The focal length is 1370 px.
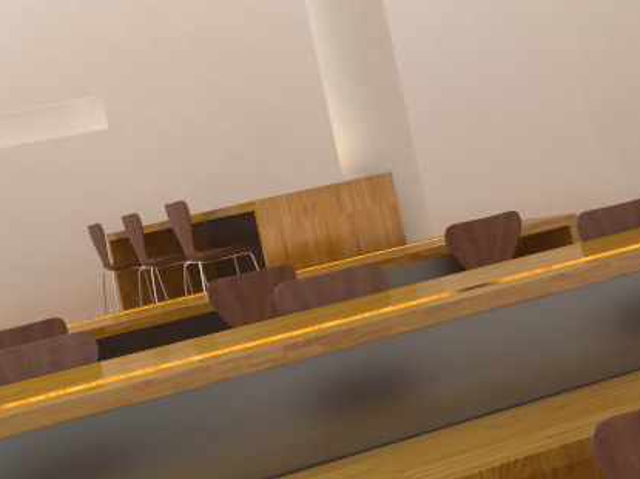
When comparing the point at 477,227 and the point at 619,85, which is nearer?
the point at 477,227

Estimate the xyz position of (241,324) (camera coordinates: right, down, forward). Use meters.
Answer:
(-0.32, 0.34, 5.56)

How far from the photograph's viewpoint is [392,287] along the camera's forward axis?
22.7 feet

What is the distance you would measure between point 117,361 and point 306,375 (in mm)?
705

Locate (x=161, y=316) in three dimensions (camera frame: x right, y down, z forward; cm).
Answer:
(-66, 32, 571)

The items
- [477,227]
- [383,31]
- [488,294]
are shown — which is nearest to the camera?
[488,294]

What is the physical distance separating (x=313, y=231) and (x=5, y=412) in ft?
12.3

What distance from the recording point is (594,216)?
186 inches

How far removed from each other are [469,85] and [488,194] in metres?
0.79

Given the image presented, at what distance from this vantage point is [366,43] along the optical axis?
24.5 feet

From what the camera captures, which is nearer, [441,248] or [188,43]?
[441,248]

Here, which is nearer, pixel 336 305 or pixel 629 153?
pixel 336 305

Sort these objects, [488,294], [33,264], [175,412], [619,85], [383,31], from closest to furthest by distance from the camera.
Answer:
[175,412] < [488,294] < [383,31] < [619,85] < [33,264]

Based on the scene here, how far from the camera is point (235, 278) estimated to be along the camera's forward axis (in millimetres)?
5526

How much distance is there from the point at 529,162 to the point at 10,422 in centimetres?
645

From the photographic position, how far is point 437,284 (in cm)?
415

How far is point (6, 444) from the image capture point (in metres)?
3.12

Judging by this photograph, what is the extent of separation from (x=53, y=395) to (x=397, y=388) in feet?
2.82

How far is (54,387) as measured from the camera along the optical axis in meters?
3.50

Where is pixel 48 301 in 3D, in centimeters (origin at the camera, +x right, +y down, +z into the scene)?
(-197, 45, 996)

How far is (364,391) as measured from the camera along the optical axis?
11.3ft

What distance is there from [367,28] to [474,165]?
2.59 m

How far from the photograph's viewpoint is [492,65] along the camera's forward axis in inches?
366
